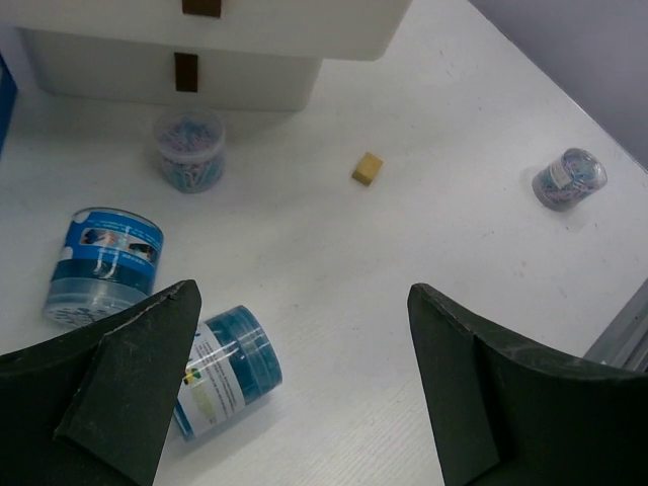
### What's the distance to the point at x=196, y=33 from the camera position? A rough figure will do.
23 cm.

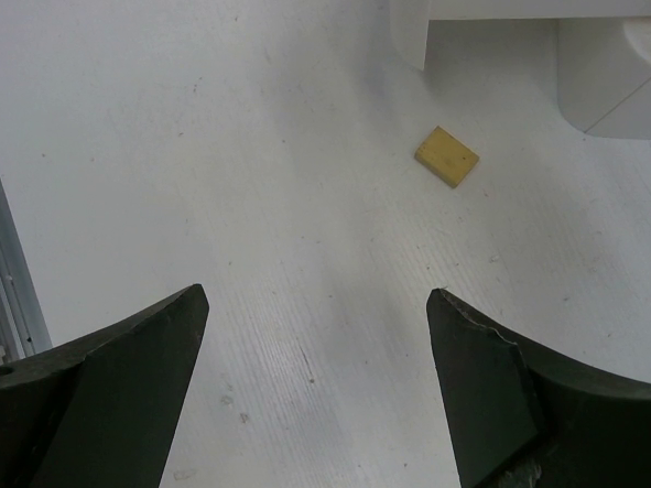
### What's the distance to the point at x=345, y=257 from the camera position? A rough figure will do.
27 cm.

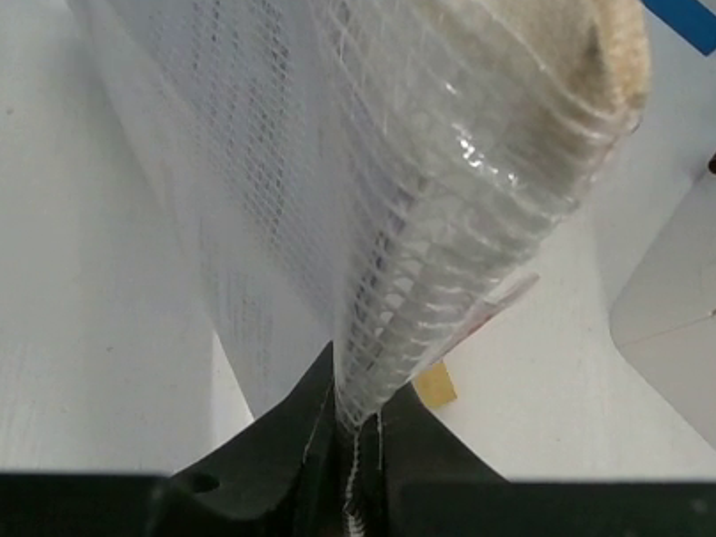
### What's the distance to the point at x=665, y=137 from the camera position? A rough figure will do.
46 cm.

